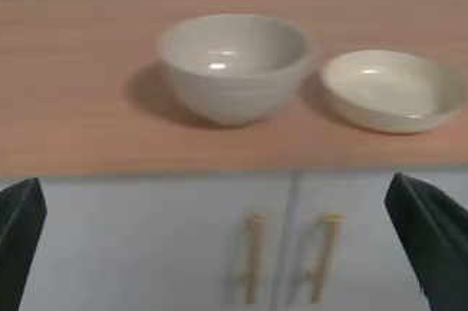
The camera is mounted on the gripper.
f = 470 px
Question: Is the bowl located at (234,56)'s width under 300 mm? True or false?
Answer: True.

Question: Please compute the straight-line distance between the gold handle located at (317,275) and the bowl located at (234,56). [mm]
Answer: 271 mm.

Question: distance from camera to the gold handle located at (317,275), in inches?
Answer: 21.8 in.

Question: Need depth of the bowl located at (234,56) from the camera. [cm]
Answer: 49.1 cm.

